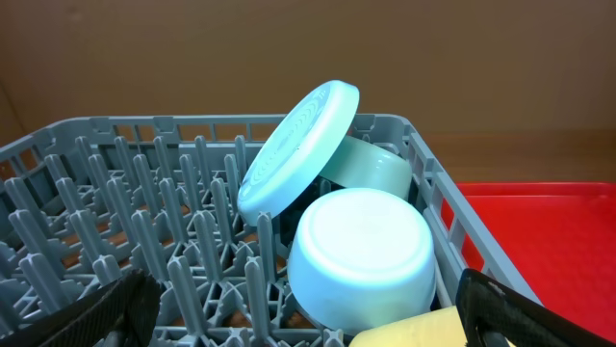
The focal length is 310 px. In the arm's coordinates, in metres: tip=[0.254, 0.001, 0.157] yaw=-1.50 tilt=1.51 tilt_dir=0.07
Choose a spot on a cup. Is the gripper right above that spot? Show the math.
Cup: pixel (423, 328)
Where the gripper would land: below the image
Gap right in the image ~ 0.062 m
Gap up in the image ~ 0.036 m
Image right, in the arm's axes = (cos(yaw), sin(yaw)) = (cos(-1.50), sin(-1.50)) = (0.071, -0.997)
Image up, in the arm's axes = (-sin(yaw), cos(yaw)) = (0.997, 0.071)
Move = gap right * image right + gap up * image up = 0.062 * (0.071, -0.997) + 0.036 * (0.997, 0.071) = (0.040, -0.059) m
New position = tip + move = (0.254, 0.001) + (0.040, -0.059) = (0.294, -0.058) m
Length of the move = sqrt(0.040**2 + (-0.059)**2) = 0.071 m
Lined up (within 0.02 m)? 0.071 >= 0.02, so no
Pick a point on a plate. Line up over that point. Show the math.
Plate: pixel (297, 146)
Where the gripper would land: below the image
Gap right in the image ~ -0.008 m
Gap up in the image ~ 0.178 m
Image right, in the arm's axes = (cos(yaw), sin(yaw)) = (cos(-1.50), sin(-1.50)) = (0.071, -0.997)
Image up, in the arm's axes = (-sin(yaw), cos(yaw)) = (0.997, 0.071)
Move = gap right * image right + gap up * image up = -0.008 * (0.071, -0.997) + 0.178 * (0.997, 0.071) = (0.177, 0.021) m
New position = tip + move = (0.254, 0.001) + (0.177, 0.021) = (0.431, 0.022) m
Length of the move = sqrt(0.177**2 + 0.021**2) = 0.178 m
Already lined up (within 0.02 m)? 0.178 >= 0.02, so no
